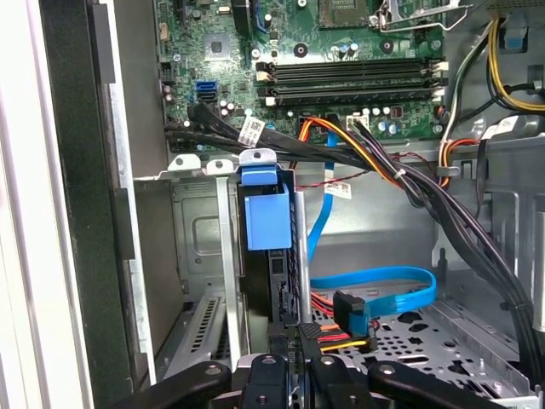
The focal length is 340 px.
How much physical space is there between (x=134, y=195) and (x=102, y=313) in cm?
5.4

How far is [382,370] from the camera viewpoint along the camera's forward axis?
0.353 ft

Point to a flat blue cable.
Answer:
(375, 275)

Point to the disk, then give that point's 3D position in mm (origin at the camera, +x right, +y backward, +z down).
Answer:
(265, 213), at (-2, -162, 2)

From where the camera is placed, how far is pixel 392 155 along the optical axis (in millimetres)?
309

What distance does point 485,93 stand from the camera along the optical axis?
12.16 inches

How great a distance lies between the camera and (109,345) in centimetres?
15.0

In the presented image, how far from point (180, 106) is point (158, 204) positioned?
0.089 m

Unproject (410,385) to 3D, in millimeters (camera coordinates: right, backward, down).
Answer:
(42, -100, 53)

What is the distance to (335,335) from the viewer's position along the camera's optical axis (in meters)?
0.171

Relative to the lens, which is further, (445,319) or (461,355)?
(445,319)

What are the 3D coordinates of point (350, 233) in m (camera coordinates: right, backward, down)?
(0.078, -0.328, 0.024)

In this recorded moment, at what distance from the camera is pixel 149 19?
0.883 ft

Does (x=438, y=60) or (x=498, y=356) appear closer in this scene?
(x=498, y=356)

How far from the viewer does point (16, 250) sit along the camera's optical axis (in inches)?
12.62

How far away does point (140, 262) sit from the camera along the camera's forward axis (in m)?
0.154

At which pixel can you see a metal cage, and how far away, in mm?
(197, 221), 317 mm

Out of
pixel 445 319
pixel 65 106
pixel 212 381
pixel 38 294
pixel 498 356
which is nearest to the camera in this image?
pixel 212 381

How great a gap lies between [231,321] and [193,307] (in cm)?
16.5

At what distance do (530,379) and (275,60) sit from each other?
11.31 inches
